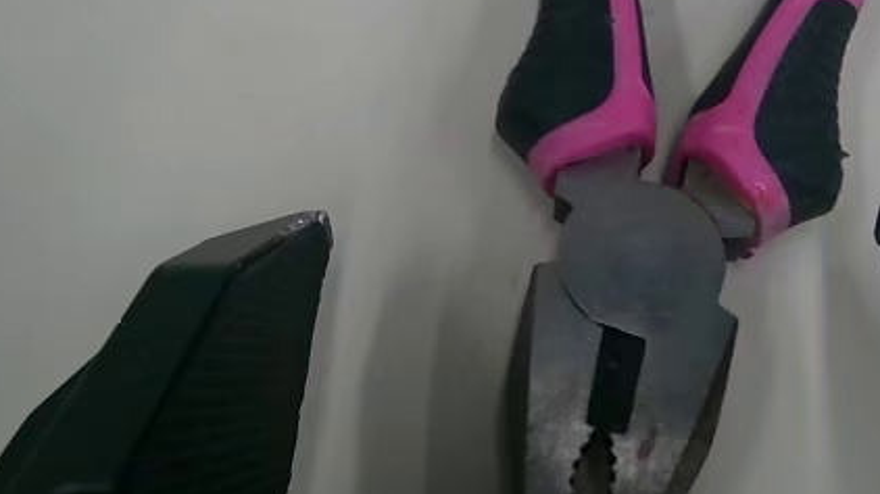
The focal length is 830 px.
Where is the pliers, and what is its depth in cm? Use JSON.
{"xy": [626, 338], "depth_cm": 9.5}
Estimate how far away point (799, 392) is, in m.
0.107
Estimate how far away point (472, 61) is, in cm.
13.2
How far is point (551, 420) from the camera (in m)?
0.090
